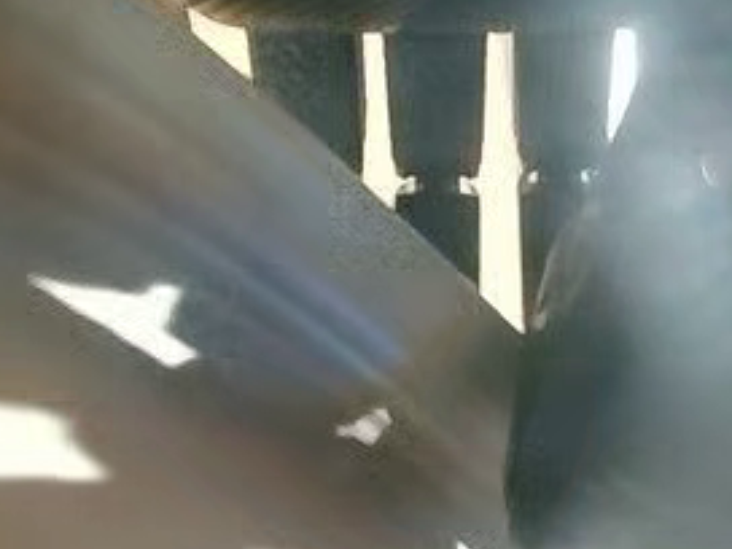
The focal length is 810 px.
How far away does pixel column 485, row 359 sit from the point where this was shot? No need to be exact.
Around 9 centimetres.
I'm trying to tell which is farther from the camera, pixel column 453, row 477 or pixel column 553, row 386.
Pixel column 453, row 477.
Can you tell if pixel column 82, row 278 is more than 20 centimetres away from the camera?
No.
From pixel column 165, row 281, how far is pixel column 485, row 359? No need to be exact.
Around 3 centimetres.
